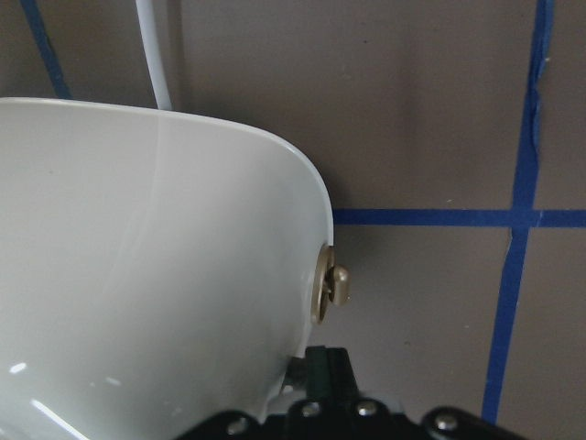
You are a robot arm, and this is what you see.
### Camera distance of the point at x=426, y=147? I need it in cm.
About 20.2 centimetres.

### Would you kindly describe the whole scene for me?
A large, glossy white object with a curved edge fills the left side of the view, with a small brass-coloured knob attached to it. It sits over a brownish surface marked with strips of blue tape, and a thin white cord-like item is visible near the top. Part of a black gripper with metal screws shows at the bottom.

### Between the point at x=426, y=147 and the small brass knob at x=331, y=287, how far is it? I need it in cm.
About 8.3 centimetres.

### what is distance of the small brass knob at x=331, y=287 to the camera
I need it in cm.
About 17.6 centimetres.

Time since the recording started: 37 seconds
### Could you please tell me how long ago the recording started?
37 seconds ago.

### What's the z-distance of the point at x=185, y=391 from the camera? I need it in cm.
About 13.3 centimetres.

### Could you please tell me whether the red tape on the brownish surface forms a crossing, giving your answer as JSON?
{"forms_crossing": true, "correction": "The tape is blue, not red."}

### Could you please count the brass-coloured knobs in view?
Just one.

